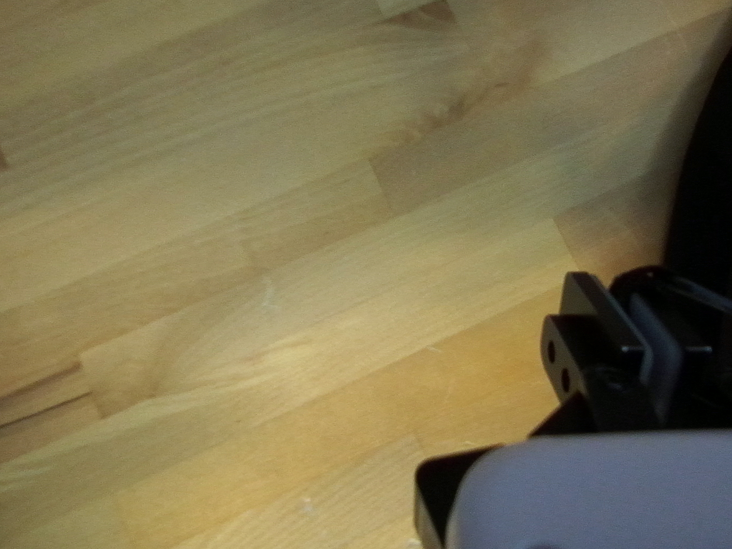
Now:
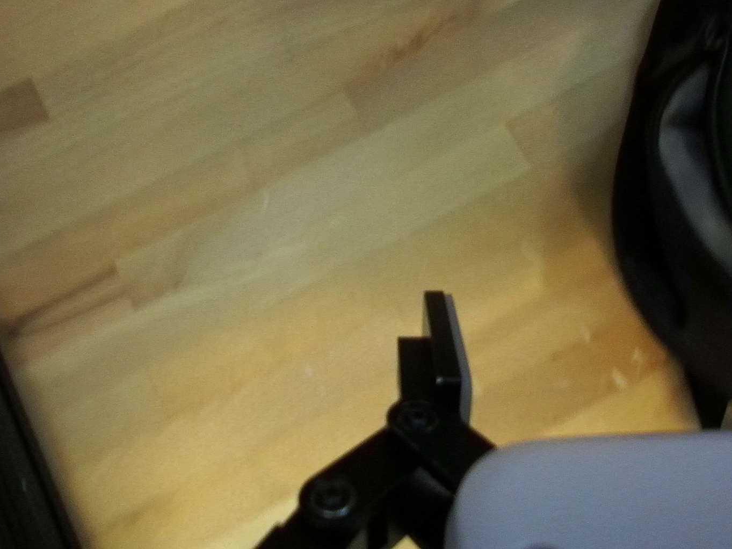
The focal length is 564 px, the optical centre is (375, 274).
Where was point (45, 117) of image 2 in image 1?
[2, 163]
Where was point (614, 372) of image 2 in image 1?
hidden
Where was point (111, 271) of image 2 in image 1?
[75, 365]
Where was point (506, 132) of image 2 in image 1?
[554, 229]
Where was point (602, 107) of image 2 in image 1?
[664, 208]
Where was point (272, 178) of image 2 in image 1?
[278, 263]
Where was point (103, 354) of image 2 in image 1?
[60, 468]
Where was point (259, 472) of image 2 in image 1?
out of view
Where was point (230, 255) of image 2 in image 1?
[222, 356]
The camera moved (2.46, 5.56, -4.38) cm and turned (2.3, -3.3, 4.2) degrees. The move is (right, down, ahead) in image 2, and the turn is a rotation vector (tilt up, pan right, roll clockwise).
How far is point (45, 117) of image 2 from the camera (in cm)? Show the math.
In image 1: (2, 163)
Lens distortion: small
Without the rotation = (2, 163) rotated by (-2.3, 3.3, -4.2) degrees = (43, 215)
Parallax in y = 215 − 117 = 98 px
Pixels from centre = 215 − 274 = -59 px
Depth = (focal length × move down − pixels from centre × move ahead) / parallax = (564 × 5.56 − (-59) × (-4.38)) / 98 = (3135.84 − 258.42) / 98 = 2877.42 / 98 = 29.4 cm
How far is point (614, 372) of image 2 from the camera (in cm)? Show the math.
In image 1: hidden, so can't triangulate
Estimated depth ≈ 26.2 cm
